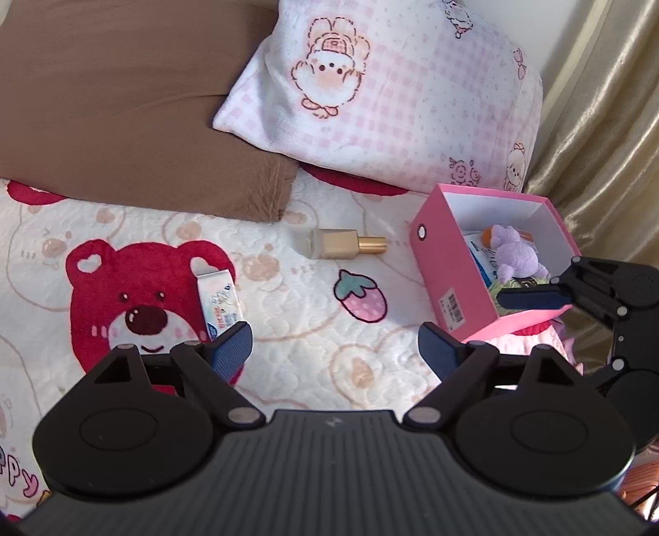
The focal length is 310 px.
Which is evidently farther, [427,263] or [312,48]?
[427,263]

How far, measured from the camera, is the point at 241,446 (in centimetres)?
5.0

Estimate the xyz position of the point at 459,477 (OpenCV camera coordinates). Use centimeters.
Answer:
(2.3, 4.0, 4.1)

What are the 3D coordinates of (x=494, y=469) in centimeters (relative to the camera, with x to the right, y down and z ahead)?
(3.0, 4.0, 4.0)

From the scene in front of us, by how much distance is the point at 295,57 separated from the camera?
0.328 metres

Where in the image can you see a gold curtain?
(610, 103)

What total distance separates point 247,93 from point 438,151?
32.7 centimetres

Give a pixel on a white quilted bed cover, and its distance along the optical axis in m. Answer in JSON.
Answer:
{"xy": [305, 330], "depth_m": 0.356}

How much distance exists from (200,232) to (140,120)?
180 mm

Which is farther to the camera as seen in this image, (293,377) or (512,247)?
(512,247)

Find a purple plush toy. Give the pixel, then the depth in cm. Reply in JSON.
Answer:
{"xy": [517, 256], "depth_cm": 39.0}

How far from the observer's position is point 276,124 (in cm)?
36.6

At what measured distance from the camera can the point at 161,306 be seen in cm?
32.0

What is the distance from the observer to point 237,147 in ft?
1.229

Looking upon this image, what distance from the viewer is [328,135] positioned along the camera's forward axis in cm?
38.5

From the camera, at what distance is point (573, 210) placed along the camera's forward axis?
0.628 meters

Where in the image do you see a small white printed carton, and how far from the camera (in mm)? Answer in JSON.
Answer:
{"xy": [218, 303], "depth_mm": 329}

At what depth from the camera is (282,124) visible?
0.364 meters

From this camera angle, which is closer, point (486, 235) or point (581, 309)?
point (581, 309)

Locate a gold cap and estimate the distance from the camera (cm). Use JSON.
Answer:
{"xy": [373, 245], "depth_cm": 42.9}

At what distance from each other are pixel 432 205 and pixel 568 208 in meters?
0.550

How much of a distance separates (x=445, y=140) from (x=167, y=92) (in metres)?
0.448
